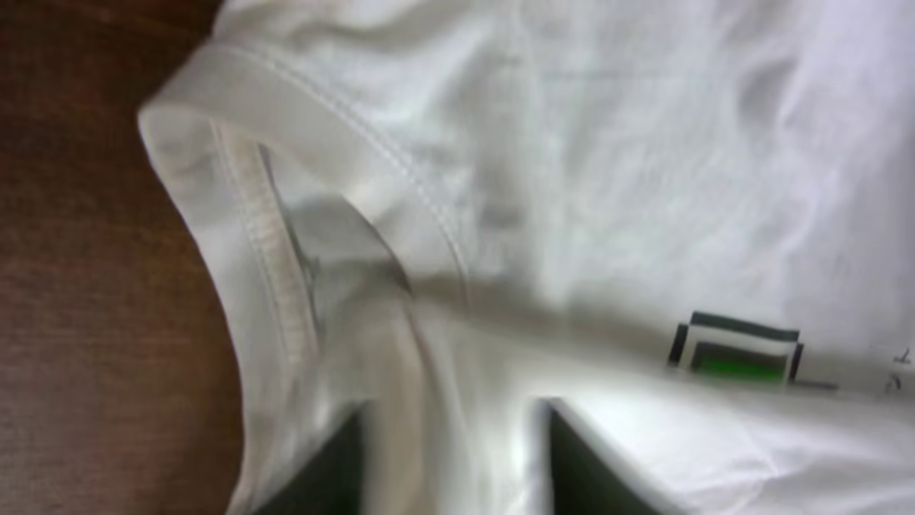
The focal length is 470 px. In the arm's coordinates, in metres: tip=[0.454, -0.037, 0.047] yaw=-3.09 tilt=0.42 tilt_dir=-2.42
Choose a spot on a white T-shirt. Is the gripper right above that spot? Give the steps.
White T-shirt: at (532, 200)
Going straight down, the gripper lands at: (406, 342)
Error right in the picture ≈ 0.043 m
Error up in the picture ≈ 0.041 m
Picture right, in the arm's axes = (cos(yaw), sin(yaw)) = (cos(-3.09), sin(-3.09)) = (-0.999, -0.052)
Picture up, in the arm's axes = (-sin(yaw), cos(yaw)) = (0.052, -0.999)
Move = error right × picture right + error up × picture up = 0.043 × (-0.999, -0.052) + 0.041 × (0.052, -0.999) = (-0.041, -0.043) m
Goal = tip + move = (0.454, -0.037) + (-0.041, -0.043) = (0.413, -0.080) m
Distance to move = √((-0.041)² + (-0.043)²) = 0.059 m
Lined up (within 0.02 m)? 0.059 ≥ 0.02, so no
